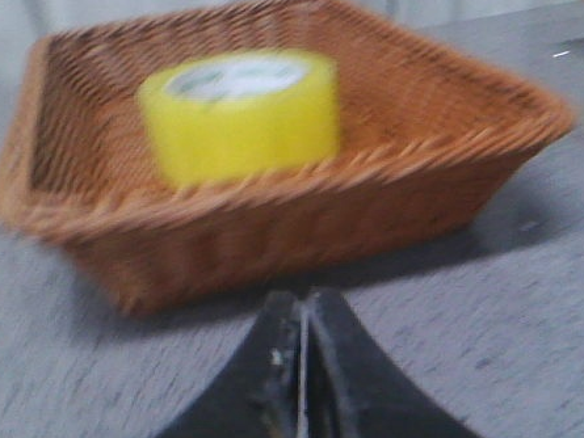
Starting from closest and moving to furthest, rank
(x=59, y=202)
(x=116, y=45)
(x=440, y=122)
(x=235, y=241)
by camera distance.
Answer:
(x=59, y=202), (x=235, y=241), (x=440, y=122), (x=116, y=45)

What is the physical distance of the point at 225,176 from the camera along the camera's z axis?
33.3cm

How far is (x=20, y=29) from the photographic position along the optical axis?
57.1 centimetres

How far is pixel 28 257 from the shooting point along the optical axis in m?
0.331

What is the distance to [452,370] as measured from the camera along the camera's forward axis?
236 millimetres

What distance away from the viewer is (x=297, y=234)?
26.4cm

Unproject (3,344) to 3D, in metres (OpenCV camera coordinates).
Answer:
(-0.118, 0.051, 0.272)

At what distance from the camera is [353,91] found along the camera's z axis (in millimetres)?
446

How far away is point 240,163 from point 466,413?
0.547 feet

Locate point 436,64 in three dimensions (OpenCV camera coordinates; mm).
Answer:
(82, -87, 362)

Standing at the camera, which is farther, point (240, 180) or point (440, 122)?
point (440, 122)

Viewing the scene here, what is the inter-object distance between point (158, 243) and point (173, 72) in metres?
0.172

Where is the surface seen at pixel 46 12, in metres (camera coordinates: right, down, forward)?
(-0.218, -0.184, 0.573)

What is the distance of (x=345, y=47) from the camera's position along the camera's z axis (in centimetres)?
47.0

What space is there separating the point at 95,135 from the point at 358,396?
392mm

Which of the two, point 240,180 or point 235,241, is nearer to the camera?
point 240,180

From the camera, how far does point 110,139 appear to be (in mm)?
435

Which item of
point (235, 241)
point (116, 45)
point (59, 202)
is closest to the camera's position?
point (59, 202)

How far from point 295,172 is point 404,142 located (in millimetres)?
161

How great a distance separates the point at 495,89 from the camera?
0.313 metres

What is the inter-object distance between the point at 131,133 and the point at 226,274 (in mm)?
204

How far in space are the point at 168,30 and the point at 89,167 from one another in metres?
0.175

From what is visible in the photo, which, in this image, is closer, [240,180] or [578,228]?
[240,180]
